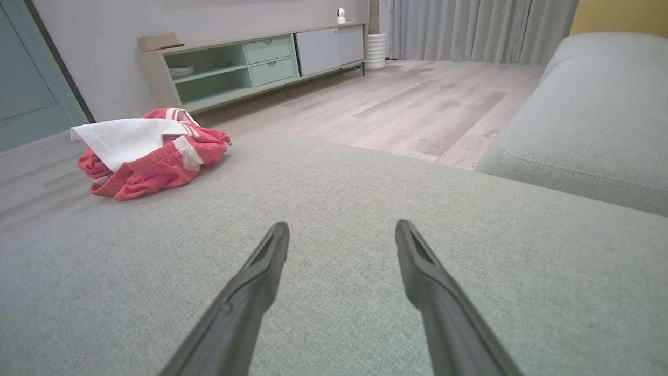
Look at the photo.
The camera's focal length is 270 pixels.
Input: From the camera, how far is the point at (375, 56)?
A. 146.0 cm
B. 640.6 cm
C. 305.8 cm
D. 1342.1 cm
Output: C. 305.8 cm
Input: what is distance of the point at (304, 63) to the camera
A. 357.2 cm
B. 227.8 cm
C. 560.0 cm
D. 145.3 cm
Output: B. 227.8 cm
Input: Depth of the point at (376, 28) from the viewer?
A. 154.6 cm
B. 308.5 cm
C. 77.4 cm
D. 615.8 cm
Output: B. 308.5 cm
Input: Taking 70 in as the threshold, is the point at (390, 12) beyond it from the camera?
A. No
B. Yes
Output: B. Yes
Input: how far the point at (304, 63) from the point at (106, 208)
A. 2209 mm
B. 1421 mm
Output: A. 2209 mm
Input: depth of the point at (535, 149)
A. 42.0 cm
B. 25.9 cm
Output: A. 42.0 cm
